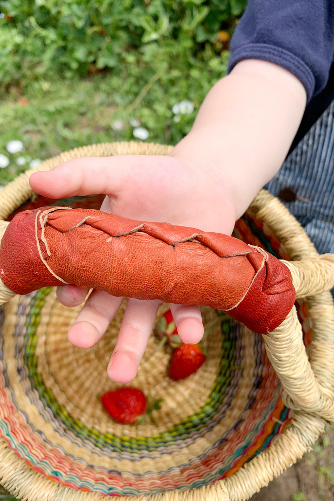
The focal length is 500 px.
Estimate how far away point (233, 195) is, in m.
0.292
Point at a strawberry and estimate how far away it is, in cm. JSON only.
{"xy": [127, 405], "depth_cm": 33.3}
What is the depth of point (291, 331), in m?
0.240
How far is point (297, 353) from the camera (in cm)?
24.5
